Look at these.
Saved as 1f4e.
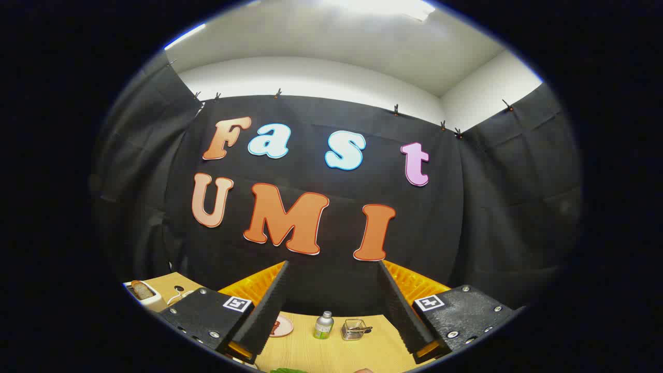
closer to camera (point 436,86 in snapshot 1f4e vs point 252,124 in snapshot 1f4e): point 252,124 in snapshot 1f4e
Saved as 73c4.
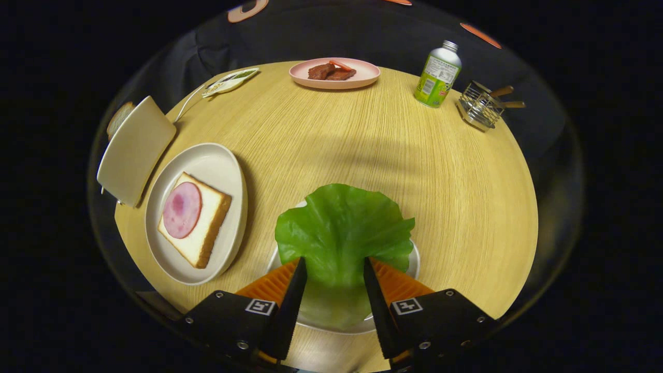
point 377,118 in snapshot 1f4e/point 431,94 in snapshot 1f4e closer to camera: point 377,118 in snapshot 1f4e
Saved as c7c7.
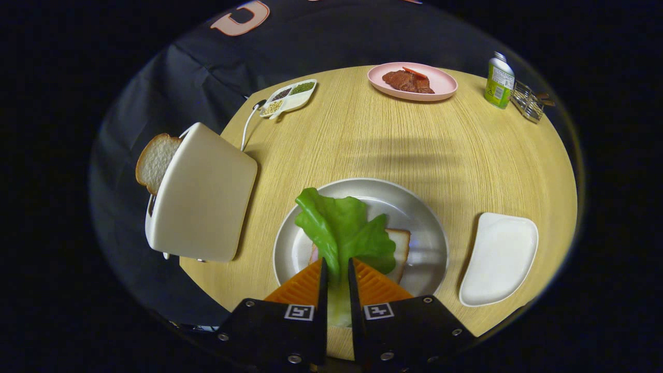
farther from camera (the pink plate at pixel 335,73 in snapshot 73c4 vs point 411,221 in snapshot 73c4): the pink plate at pixel 335,73 in snapshot 73c4
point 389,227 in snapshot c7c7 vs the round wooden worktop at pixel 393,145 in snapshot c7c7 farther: the round wooden worktop at pixel 393,145 in snapshot c7c7
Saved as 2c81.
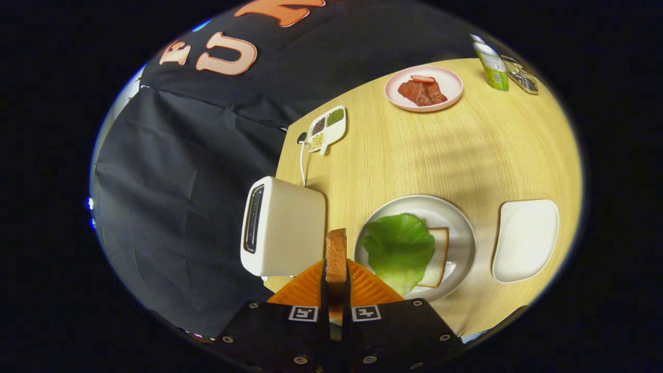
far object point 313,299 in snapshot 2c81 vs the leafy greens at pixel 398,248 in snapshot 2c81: the leafy greens at pixel 398,248 in snapshot 2c81
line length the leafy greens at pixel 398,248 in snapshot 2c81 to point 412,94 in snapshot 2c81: 14.7 inches
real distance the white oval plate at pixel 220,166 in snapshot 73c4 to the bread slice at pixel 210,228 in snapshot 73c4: 3.8 inches
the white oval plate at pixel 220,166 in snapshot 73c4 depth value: 7.4 inches
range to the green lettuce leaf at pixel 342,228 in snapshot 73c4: 5.5 inches
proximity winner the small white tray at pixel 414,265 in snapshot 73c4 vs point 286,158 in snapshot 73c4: the small white tray at pixel 414,265 in snapshot 73c4
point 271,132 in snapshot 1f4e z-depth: 33.6 inches
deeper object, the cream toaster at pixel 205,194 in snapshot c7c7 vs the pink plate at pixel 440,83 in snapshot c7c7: the pink plate
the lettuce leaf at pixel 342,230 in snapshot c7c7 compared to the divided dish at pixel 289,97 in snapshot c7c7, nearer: the lettuce leaf
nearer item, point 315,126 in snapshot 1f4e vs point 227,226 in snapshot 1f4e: point 227,226 in snapshot 1f4e
